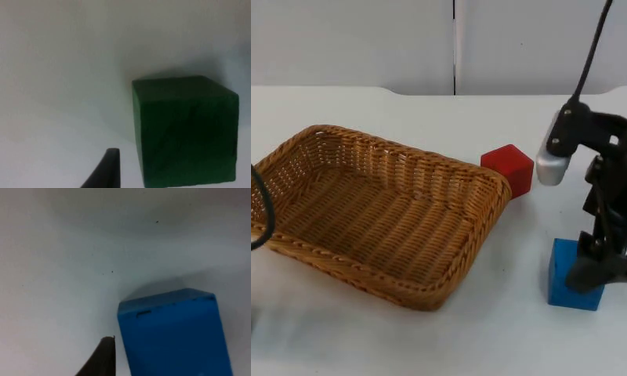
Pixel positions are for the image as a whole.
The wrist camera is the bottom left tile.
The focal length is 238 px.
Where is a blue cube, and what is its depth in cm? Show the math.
Position in the image: (174, 335)
Endpoints: (124, 348), (222, 329)
Apparent size = √((222 − 124)² + (348 − 329)²) = 100 px
True size ≈ 4.9 cm
Depth = focal length × true size / apparent size = 238 × 4.9 / 100 = 11.7 cm
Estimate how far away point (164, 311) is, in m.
0.12
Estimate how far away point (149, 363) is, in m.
0.12
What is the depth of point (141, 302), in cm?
14.4
